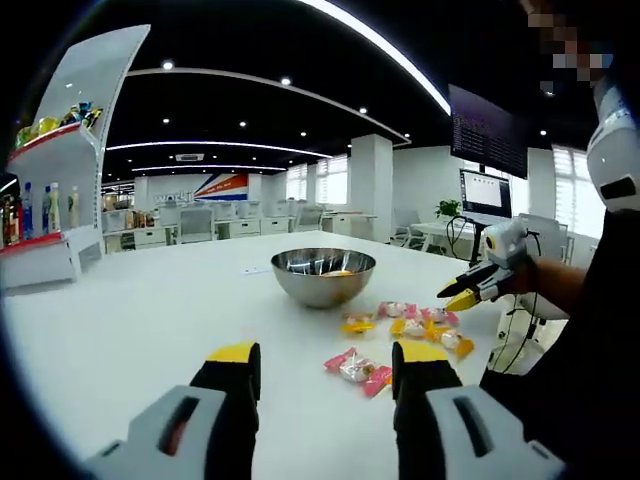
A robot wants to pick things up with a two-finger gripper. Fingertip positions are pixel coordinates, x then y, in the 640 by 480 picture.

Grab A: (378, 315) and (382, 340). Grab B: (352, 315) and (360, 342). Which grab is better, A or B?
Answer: B

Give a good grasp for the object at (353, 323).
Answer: [[337, 326], [378, 329]]

